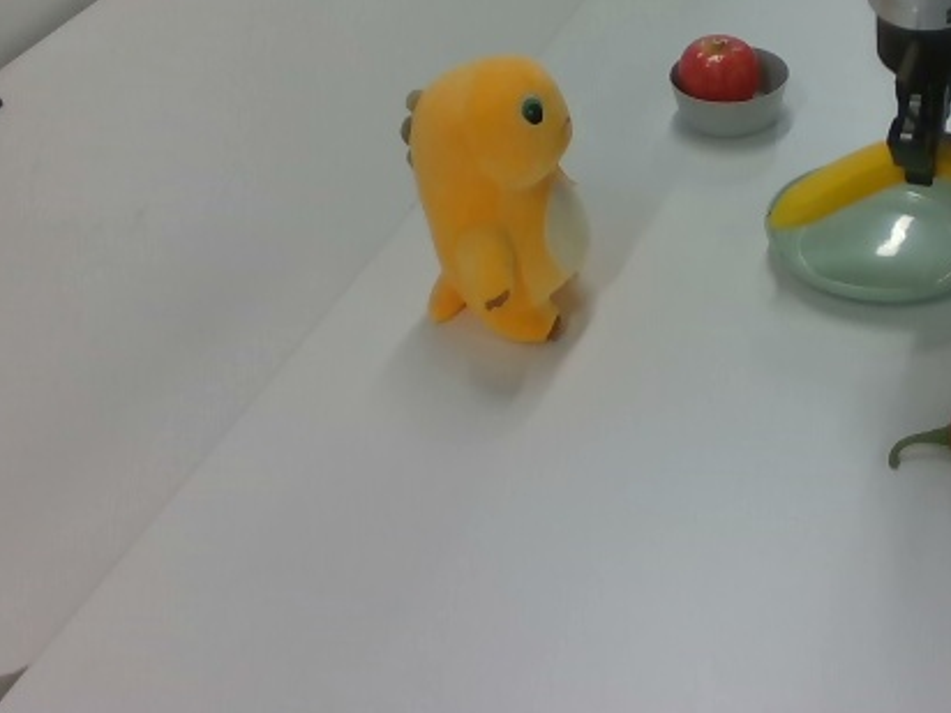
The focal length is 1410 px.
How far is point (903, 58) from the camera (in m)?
1.01
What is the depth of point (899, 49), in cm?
100.4
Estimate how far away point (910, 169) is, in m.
1.11
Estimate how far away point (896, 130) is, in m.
1.03
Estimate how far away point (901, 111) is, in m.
1.07
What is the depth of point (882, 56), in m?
1.03
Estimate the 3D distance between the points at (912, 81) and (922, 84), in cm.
0.7
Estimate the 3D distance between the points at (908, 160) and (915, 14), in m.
0.14
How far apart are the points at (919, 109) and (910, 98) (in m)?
0.01
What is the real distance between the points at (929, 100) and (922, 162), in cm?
5.5
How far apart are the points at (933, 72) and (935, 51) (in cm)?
2.0
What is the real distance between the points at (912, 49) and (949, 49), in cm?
2.5
